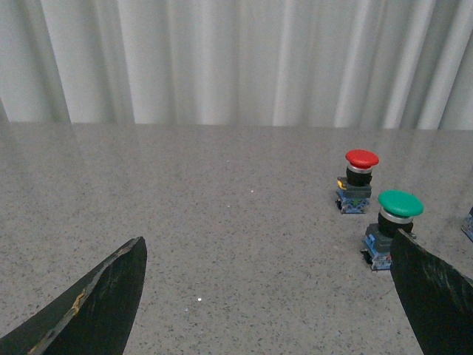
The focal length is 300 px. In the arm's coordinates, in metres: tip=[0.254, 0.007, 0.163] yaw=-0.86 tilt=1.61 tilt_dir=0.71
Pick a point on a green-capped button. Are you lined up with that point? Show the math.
Green-capped button: at (401, 203)
Spot straight below the gripper: below the image
Error right in the image ≈ 0.147 m
Error up in the image ≈ 0.152 m
Image right, in the arm's axes = (cos(yaw), sin(yaw)) = (cos(-0.86), sin(-0.86)) = (0.652, -0.758)
Image up, in the arm's axes = (-sin(yaw), cos(yaw)) = (0.758, 0.652)
Move = error right × image right + error up × image up = 0.147 × (0.652, -0.758) + 0.152 × (0.758, 0.652) = (0.211, -0.012) m
Target = tip + move = (0.254, 0.007) + (0.211, -0.012) = (0.465, -0.005) m
Distance to move = √(0.211² + (-0.012)²) = 0.211 m
Lined up (within 0.02 m)? 0.211 ≥ 0.02, so no
